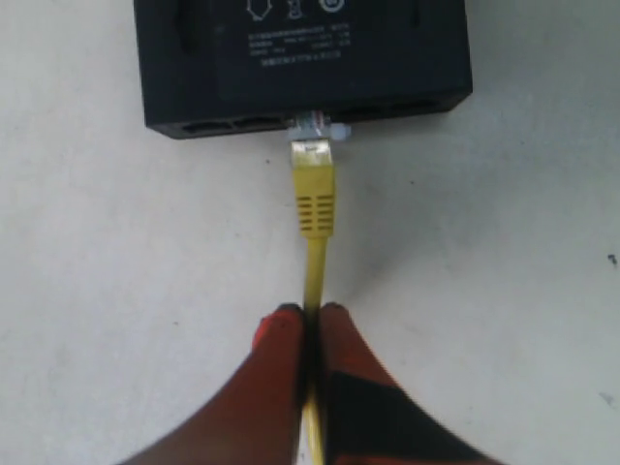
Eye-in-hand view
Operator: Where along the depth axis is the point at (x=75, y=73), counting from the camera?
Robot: 15.6 cm.
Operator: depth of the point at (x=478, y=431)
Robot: 14.3 cm.
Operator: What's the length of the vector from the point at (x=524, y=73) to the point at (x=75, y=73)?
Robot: 14.1 cm.
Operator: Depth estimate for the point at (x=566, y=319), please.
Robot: 14.2 cm.
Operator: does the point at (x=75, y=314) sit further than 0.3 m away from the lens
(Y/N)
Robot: N.
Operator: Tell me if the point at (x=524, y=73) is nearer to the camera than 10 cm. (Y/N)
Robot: N.
